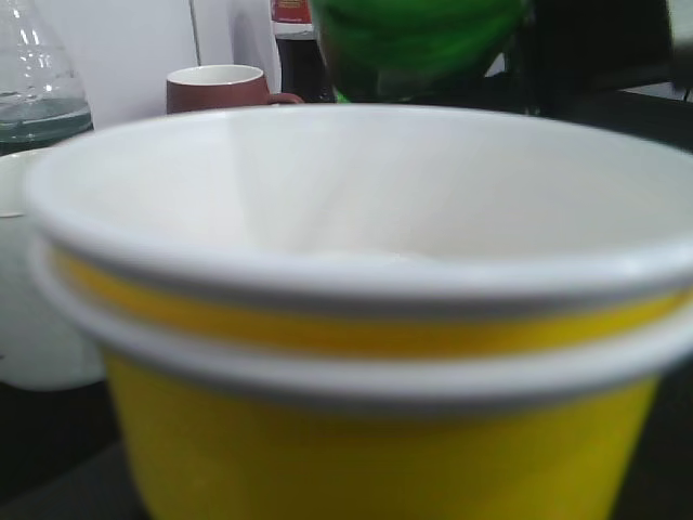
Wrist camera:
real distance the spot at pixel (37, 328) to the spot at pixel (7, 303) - 1.5 cm
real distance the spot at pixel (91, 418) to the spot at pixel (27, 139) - 17.5 cm
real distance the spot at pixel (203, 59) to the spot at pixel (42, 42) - 27.7 cm
